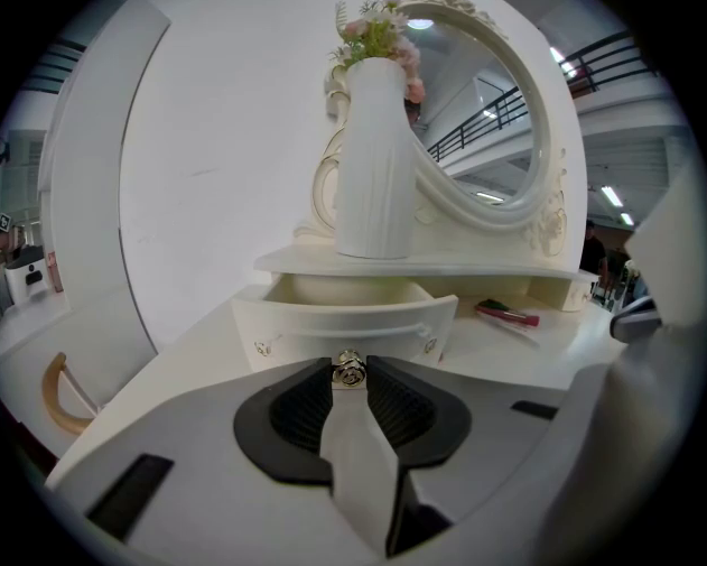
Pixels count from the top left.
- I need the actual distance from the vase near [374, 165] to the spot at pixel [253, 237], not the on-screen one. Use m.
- Approximately 0.259 metres.
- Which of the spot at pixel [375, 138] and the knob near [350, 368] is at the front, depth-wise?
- The knob near [350, 368] is closer.
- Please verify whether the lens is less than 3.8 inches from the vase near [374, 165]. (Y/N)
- N
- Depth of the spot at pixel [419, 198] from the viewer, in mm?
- 254 millimetres, roughly.
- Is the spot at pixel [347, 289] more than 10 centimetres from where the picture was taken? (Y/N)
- Y
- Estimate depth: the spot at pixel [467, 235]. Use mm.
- That's 275 millimetres.
